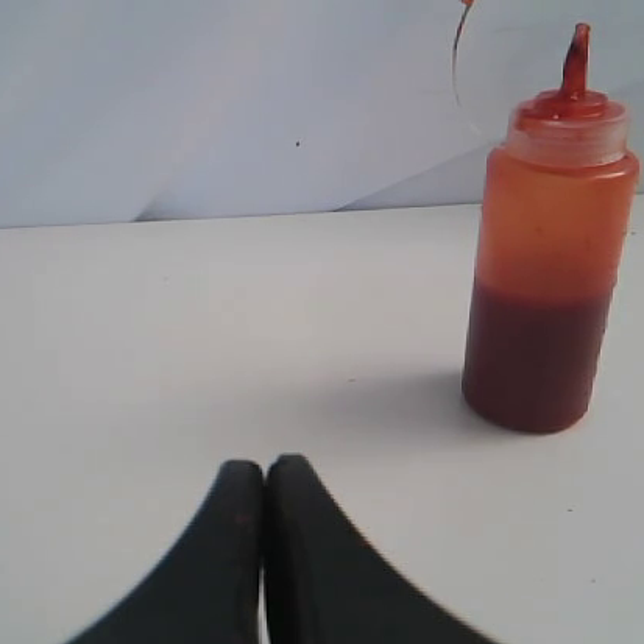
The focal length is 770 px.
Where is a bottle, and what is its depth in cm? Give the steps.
Location: (548, 251)
Edge pixels: (506, 427), (589, 51)
Span in pixels = √((589 − 506)² + (427 − 51)²) = 385 px
Actual span ≈ 19.9 cm
Depth = focal length × actual span ÷ span in pixels = 770 × 19.9 ÷ 385 = 39.8 cm
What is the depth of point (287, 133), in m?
0.675
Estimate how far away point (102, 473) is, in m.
0.415
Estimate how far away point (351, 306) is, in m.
0.565
